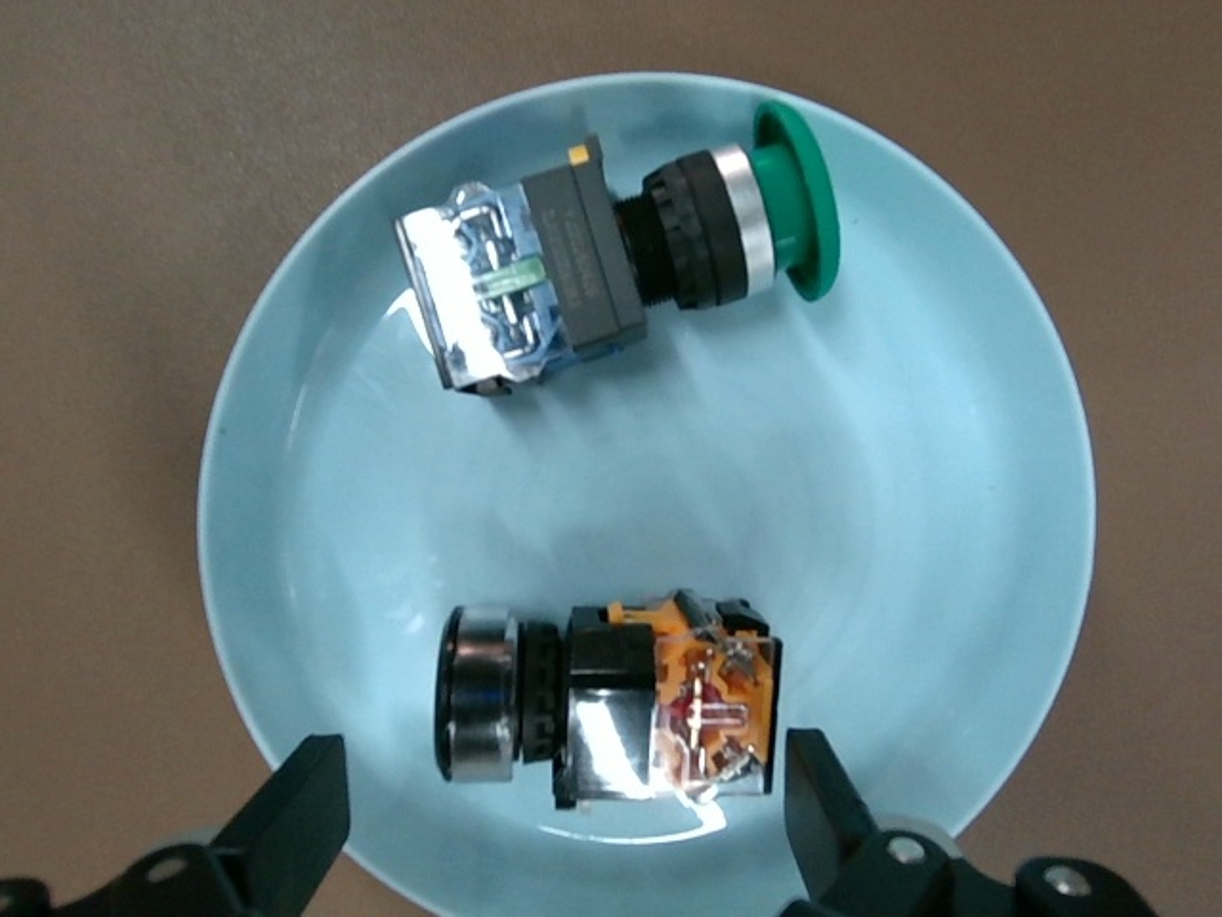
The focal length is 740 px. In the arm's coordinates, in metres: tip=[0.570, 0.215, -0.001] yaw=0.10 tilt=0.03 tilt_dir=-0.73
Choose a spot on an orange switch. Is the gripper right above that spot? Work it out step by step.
Orange switch: at (610, 702)
Spot straight below the gripper: (570, 746)
Error right in the picture ≈ 0.009 m
Error up in the picture ≈ 0.018 m
Picture right, in the arm's axes = (cos(yaw), sin(yaw)) = (cos(0.10), sin(0.10)) = (0.995, 0.100)
Picture up, in the arm's axes = (-sin(yaw), cos(yaw)) = (-0.100, 0.995)
Move = error right * picture right + error up * picture up = 0.009 * (0.995, 0.100) + 0.018 * (-0.100, 0.995) = (0.007, 0.019) m
New position = tip + move = (0.570, 0.215) + (0.007, 0.019) = (0.577, 0.234) m
Length of the move = sqrt(0.007^2 + 0.019^2) = 0.02025 m
Lined up (within 0.02 m)? 0.02025 >= 0.02, so no
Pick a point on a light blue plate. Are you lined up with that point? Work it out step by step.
Light blue plate: at (898, 497)
Spot straight below the gripper: (570, 746)
Error right in the picture ≈ 0.076 m
Error up in the picture ≈ 0.053 m
Picture right, in the arm's axes = (cos(yaw), sin(yaw)) = (cos(0.10), sin(0.10)) = (0.995, 0.100)
Picture up, in the arm's axes = (-sin(yaw), cos(yaw)) = (-0.100, 0.995)
Move = error right * picture right + error up * picture up = 0.076 * (0.995, 0.100) + 0.053 * (-0.100, 0.995) = (0.070, 0.060) m
New position = tip + move = (0.570, 0.215) + (0.070, 0.060) = (0.640, 0.275) m
Length of the move = sqrt(0.070^2 + 0.060^2) = 0.092 m
Lined up (within 0.02 m)? 0.092 >= 0.02, so no
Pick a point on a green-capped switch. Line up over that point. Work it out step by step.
Green-capped switch: at (602, 258)
Spot straight below the gripper: (570, 746)
Error right in the picture ≈ 0.009 m
Error up in the picture ≈ 0.103 m
Picture right, in the arm's axes = (cos(yaw), sin(yaw)) = (cos(0.10), sin(0.10)) = (0.995, 0.100)
Picture up, in the arm's axes = (-sin(yaw), cos(yaw)) = (-0.100, 0.995)
Move = error right * picture right + error up * picture up = 0.009 * (0.995, 0.100) + 0.103 * (-0.100, 0.995) = (-0.001, 0.103) m
New position = tip + move = (0.570, 0.215) + (-0.001, 0.103) = (0.569, 0.318) m
Length of the move = sqrt((-0.001)^2 + 0.103^2) = 0.103 m
Lined up before moving (within 0.02 m)? 0.103 >= 0.02, so no
